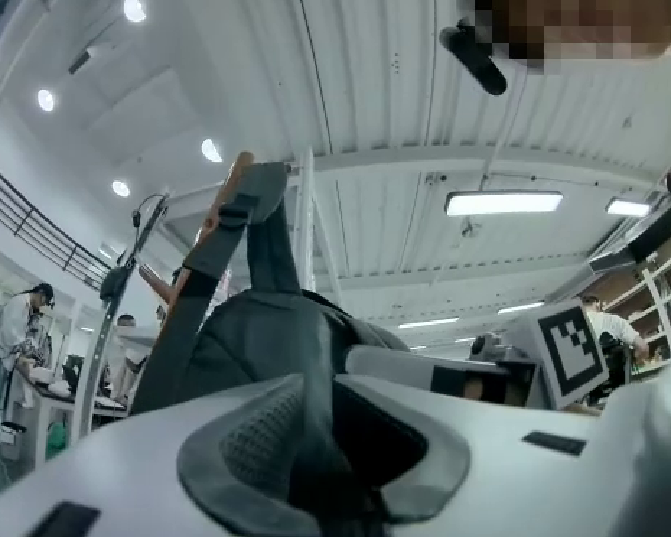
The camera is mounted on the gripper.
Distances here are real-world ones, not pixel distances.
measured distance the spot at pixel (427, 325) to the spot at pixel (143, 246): 4.64 m
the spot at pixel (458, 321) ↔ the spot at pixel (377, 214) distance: 3.53 m
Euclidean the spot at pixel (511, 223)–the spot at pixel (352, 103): 2.26 m
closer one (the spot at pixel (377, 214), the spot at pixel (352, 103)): The spot at pixel (352, 103)
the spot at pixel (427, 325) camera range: 4.25 m
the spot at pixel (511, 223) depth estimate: 2.21 m
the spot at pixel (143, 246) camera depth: 0.54 m
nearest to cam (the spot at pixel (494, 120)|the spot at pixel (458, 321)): The spot at pixel (494, 120)
